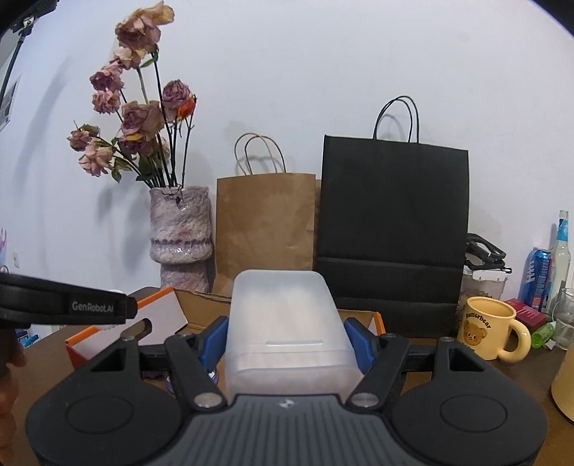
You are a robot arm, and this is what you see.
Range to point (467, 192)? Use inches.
Maybe 14.0 in.

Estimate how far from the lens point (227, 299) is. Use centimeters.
Its depth is about 40.3 cm.

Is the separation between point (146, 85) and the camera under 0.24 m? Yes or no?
no

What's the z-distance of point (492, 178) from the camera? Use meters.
0.433 m.

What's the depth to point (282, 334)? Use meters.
0.107 m, roughly.

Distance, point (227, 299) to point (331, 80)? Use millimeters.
That's roughly 477 mm.

